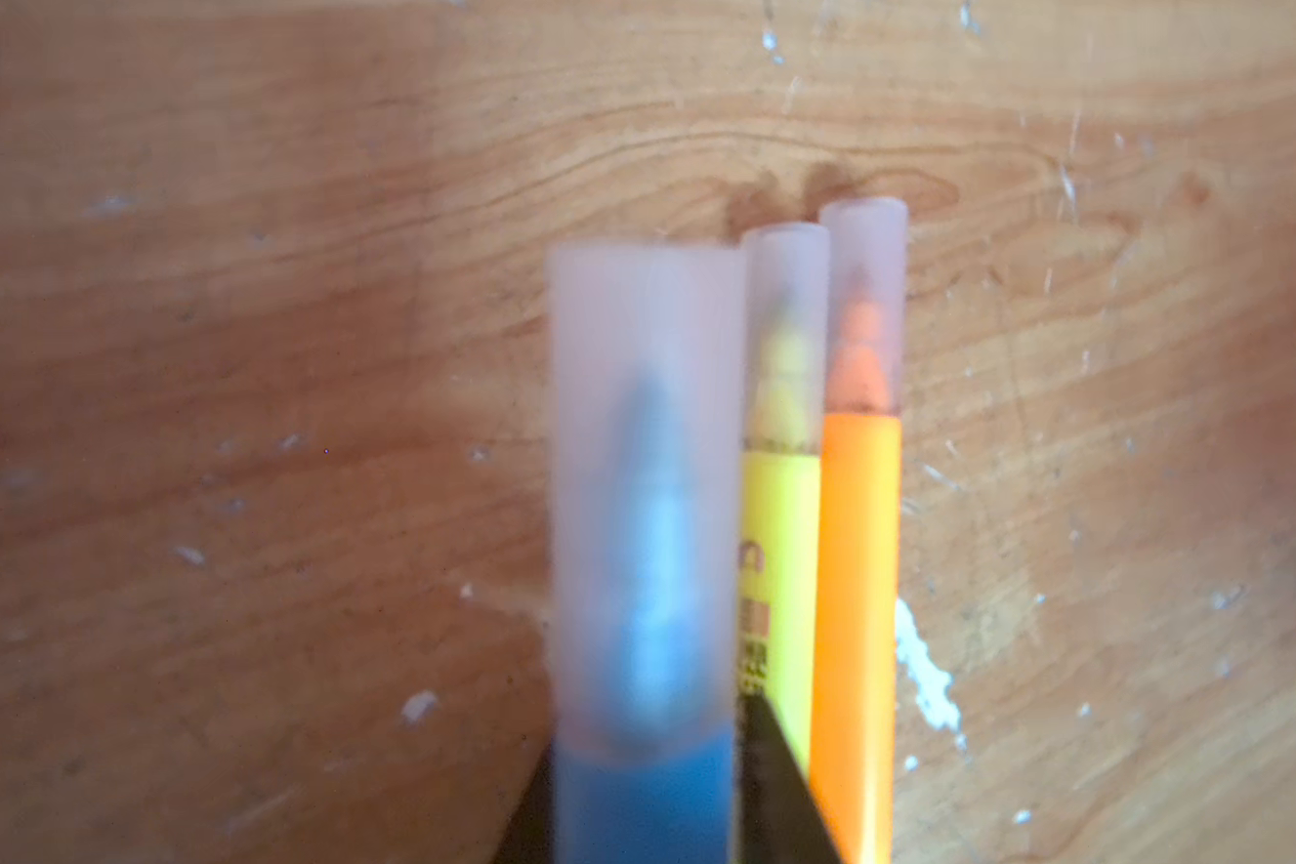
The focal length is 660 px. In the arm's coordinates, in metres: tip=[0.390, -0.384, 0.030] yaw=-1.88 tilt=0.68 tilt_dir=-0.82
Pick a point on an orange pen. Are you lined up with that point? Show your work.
Orange pen: pixel (861, 462)
Where the gripper would land if lowered vertically: (618, 707)
Gap right in the image ≈ 0.038 m
Gap up in the image ≈ 0.036 m
Image right, in the arm's axes = (cos(yaw), sin(yaw)) = (cos(-1.88), sin(-1.88)) = (-0.304, -0.953)
Image up, in the arm's axes = (-sin(yaw), cos(yaw)) = (0.953, -0.304)
Move = gap right × image right + gap up × image up = 0.038 × (-0.304, -0.953) + 0.036 × (0.953, -0.304) = (0.023, -0.047) m
New position = tip + move = (0.390, -0.384) + (0.023, -0.047) = (0.413, -0.431) m
Length of the move = √(0.023² + (-0.047)²) = 0.052 m
Lined up (within 0.02 m)? 0.052 ≥ 0.02, so no
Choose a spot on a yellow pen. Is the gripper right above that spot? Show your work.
Yellow pen: pixel (789, 250)
Where the gripper would land if lowered vertically: (618, 707)
Gap right in the image ≈ 0.025 m
Gap up in the image ≈ 0.069 m
Image right, in the arm's axes = (cos(yaw), sin(yaw)) = (cos(-1.88), sin(-1.88)) = (-0.304, -0.953)
Image up, in the arm's axes = (-sin(yaw), cos(yaw)) = (0.953, -0.304)
Move = gap right × image right + gap up × image up = 0.025 × (-0.304, -0.953) + 0.069 × (0.953, -0.304) = (0.058, -0.045) m
New position = tip + move = (0.390, -0.384) + (0.058, -0.045) = (0.448, -0.429) m
Length of the move = √(0.058² + (-0.045)²) = 0.073 m
Lined up (within 0.02 m)? 0.073 ≥ 0.02, so no
